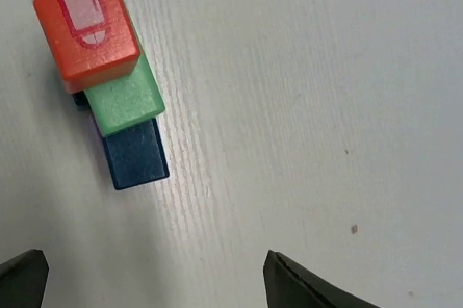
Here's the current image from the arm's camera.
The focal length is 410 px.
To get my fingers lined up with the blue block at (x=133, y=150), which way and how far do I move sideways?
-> left by 1.4 centimetres
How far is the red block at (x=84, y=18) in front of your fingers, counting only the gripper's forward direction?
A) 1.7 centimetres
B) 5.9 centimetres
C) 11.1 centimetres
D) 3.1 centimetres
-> B)
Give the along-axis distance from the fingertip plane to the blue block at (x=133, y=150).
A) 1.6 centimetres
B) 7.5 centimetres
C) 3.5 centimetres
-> B)
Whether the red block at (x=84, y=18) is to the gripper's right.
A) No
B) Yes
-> A)
